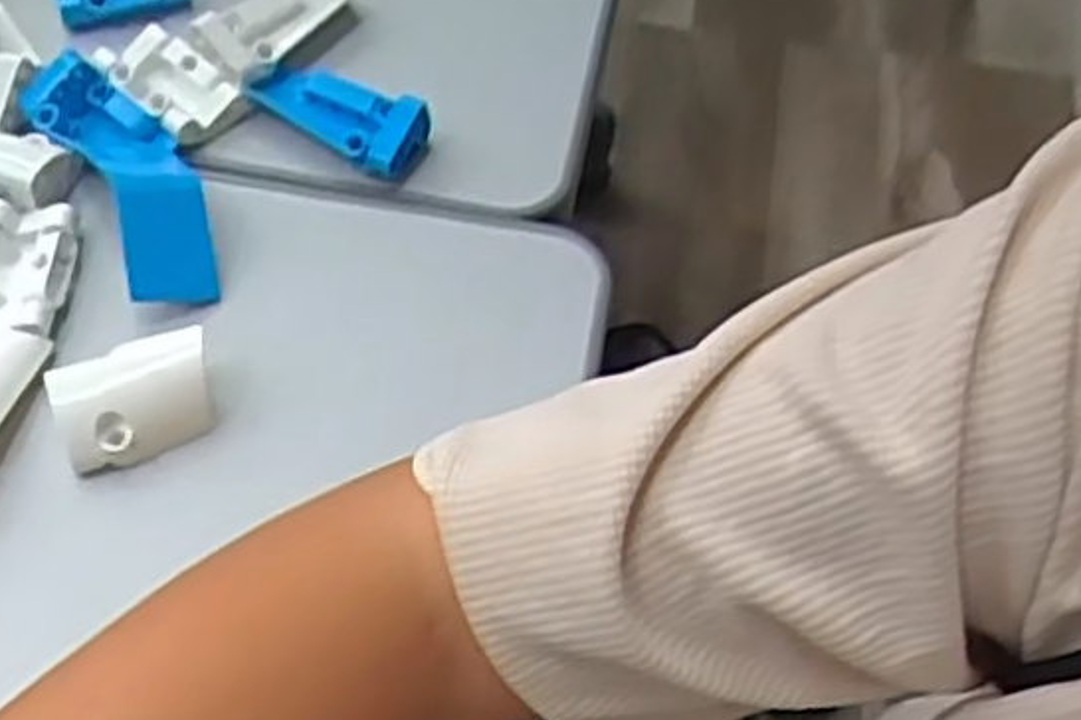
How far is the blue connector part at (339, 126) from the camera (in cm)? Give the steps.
Edge pixels: (250, 88), (428, 147)
Physical size ≈ 6.8 cm
Size in the image = sqrt((428 - 250)^2 + (147 - 88)^2) = 188 px
Focal length ≈ 1300 px
Depth = focal length * physical size / size in the image = 1300 * 6.8 / 188 = 47.0 cm
